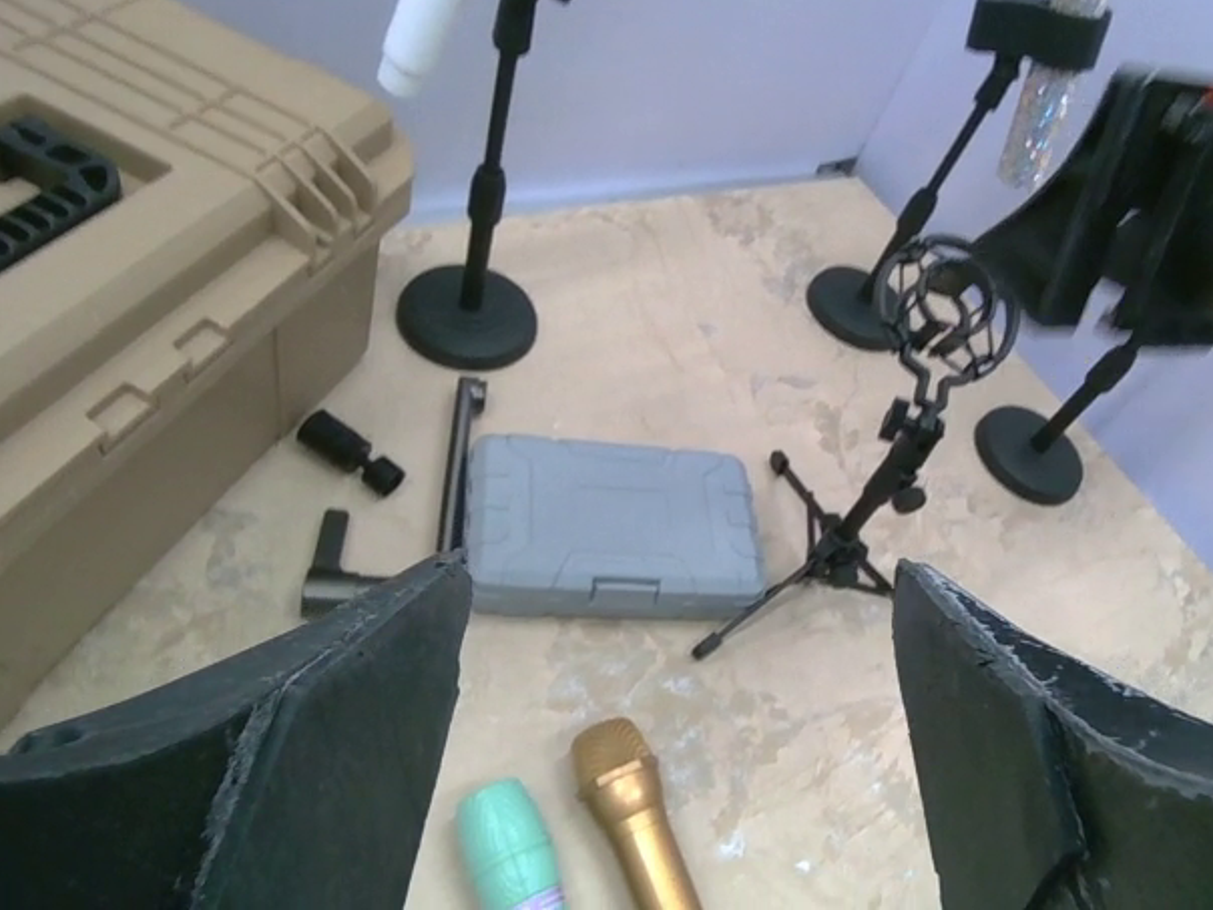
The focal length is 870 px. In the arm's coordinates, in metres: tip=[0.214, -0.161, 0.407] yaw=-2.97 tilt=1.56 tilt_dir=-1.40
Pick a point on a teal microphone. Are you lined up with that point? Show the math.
Teal microphone: at (511, 868)
Where the gripper would land if lowered straight down: below the image
Offset right in the image ≈ 0.006 m
Offset up in the image ≈ 0.042 m
Image right, in the arm's axes = (cos(yaw), sin(yaw)) = (cos(-2.97), sin(-2.97)) = (-0.985, -0.171)
Image up, in the arm's axes = (-sin(yaw), cos(yaw)) = (0.171, -0.985)
Move = offset right × image right + offset up × image up = 0.006 × (-0.985, -0.171) + 0.042 × (0.171, -0.985) = (0.001, -0.042) m
Goal = tip + move = (0.214, -0.161) + (0.001, -0.042) = (0.215, -0.203) m
Length of the move = √(0.001² + (-0.042)²) = 0.042 m
Lined up (within 0.02 m)? 0.042 ≥ 0.02, so no
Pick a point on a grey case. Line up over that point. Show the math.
Grey case: at (611, 527)
Where the gripper would land if lowered straight down: below the image
Offset right in the image ≈ 0.038 m
Offset up in the image ≈ 0.249 m
Image right, in the arm's axes = (cos(yaw), sin(yaw)) = (cos(-2.97), sin(-2.97)) = (-0.985, -0.171)
Image up, in the arm's axes = (-sin(yaw), cos(yaw)) = (0.171, -0.985)
Move = offset right × image right + offset up × image up = 0.038 × (-0.985, -0.171) + 0.249 × (0.171, -0.985) = (0.005, -0.252) m
Goal = tip + move = (0.214, -0.161) + (0.005, -0.252) = (0.219, -0.413) m
Length of the move = √(0.005² + (-0.252)²) = 0.252 m
Lined up to begin with (within 0.02 m)? 0.252 ≥ 0.02, so no
